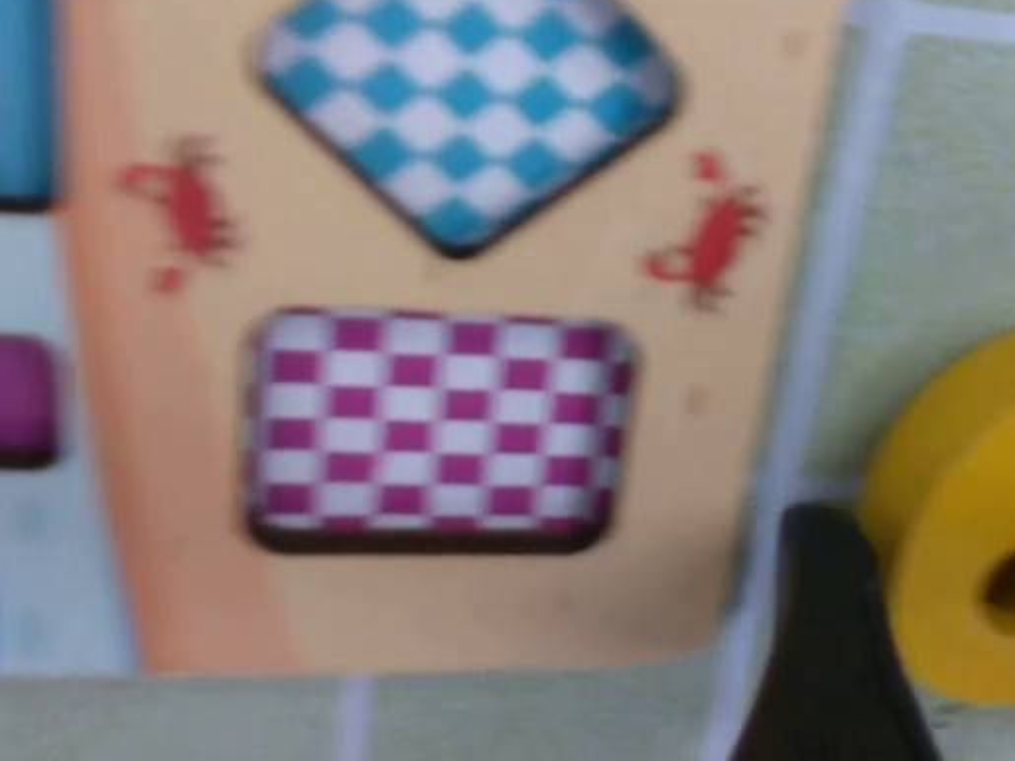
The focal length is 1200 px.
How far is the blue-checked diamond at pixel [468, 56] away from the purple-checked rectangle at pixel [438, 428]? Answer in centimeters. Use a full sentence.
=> A string stretched from the blue-checked diamond to the purple-checked rectangle would measure 3.5 centimetres.
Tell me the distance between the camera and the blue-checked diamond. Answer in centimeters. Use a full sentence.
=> The camera's distance to the blue-checked diamond comes out to 10.0 centimetres.
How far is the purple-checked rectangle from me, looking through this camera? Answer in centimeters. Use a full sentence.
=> Relative to the camera, the purple-checked rectangle sits at a depth of 11.3 centimetres.
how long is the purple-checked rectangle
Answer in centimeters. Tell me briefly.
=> At its longest, the purple-checked rectangle measures roughly 3.5 centimetres.
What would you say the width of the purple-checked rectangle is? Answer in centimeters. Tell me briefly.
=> In reality, the purple-checked rectangle is 2.4 centimetres wide.
